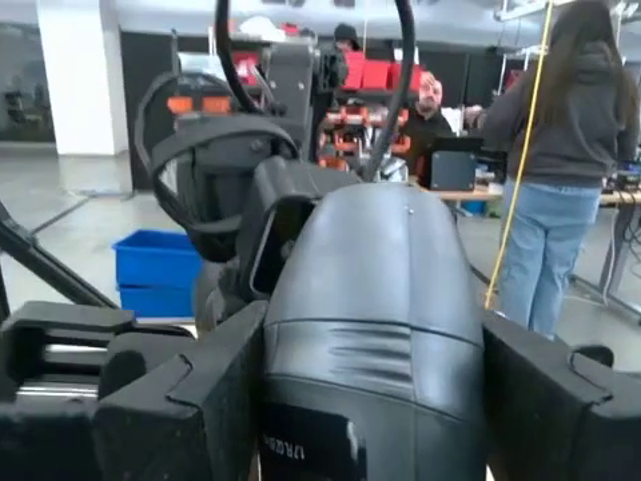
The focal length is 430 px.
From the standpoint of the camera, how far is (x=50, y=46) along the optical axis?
15.159 feet

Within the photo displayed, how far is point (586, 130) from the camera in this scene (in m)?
1.56

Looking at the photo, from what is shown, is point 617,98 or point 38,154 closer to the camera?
point 617,98

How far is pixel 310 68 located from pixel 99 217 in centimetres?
385.6

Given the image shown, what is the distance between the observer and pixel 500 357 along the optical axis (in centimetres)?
8.1

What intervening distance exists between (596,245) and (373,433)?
4433 mm

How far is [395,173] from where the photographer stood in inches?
85.31

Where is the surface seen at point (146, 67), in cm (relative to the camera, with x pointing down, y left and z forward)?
(-165.6, 167.1, 410.8)

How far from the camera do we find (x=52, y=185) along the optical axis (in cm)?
442.1

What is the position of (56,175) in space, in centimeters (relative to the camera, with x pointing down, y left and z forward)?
(-71.4, 291.5, 470.6)

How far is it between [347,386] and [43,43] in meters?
5.85

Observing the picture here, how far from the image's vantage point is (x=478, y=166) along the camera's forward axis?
2.46 m

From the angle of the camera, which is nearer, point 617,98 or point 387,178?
point 617,98

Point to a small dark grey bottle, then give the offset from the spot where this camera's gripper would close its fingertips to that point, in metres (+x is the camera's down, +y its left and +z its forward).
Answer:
(373, 307), offset (-0.006, -0.001, -0.027)

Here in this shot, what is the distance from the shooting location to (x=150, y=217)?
3.77 m

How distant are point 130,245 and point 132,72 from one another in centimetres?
259.2

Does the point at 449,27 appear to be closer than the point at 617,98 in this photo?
No

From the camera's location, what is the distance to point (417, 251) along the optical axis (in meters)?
0.09
